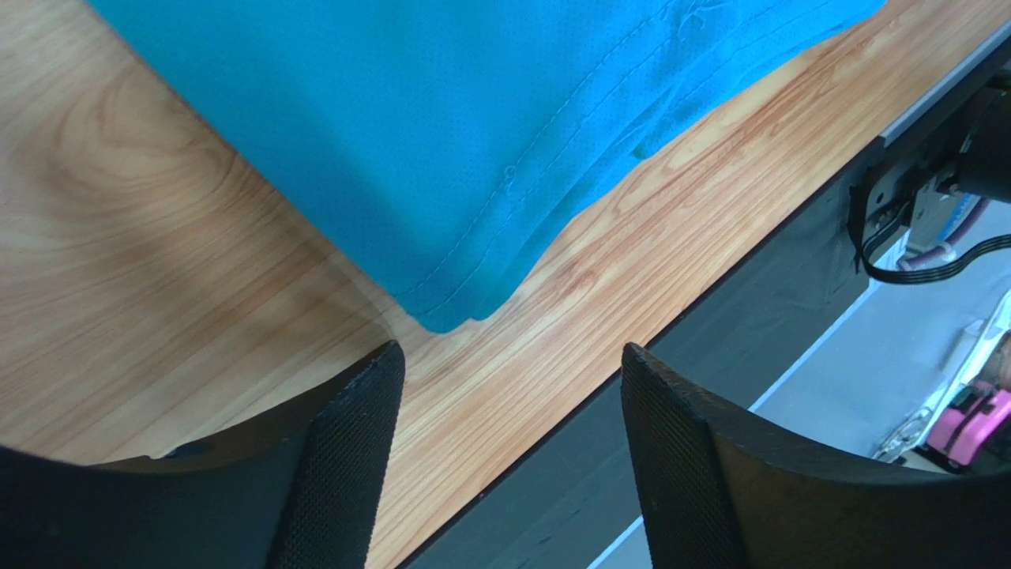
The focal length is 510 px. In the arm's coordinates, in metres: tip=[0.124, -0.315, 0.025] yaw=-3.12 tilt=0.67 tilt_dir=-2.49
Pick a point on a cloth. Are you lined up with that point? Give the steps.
Cloth: pixel (440, 119)
Going straight down, the gripper lands at: (475, 322)
Gap right in the picture ≈ -0.013 m
Gap up in the picture ≈ 0.065 m
Picture right, in the arm's axes = (cos(yaw), sin(yaw)) = (cos(-3.12), sin(-3.12)) = (-1.000, -0.022)
Picture up, in the arm's axes = (-sin(yaw), cos(yaw)) = (0.022, -1.000)
Move = gap right * picture right + gap up * picture up = -0.013 * (-1.000, -0.022) + 0.065 * (0.022, -1.000) = (0.014, -0.065) m
Goal = tip + move = (0.124, -0.315) + (0.014, -0.065) = (0.138, -0.380) m
Distance to move = sqrt(0.014^2 + (-0.065)^2) = 0.066 m
Lined up (within 0.02 m)? 0.066 >= 0.02, so no
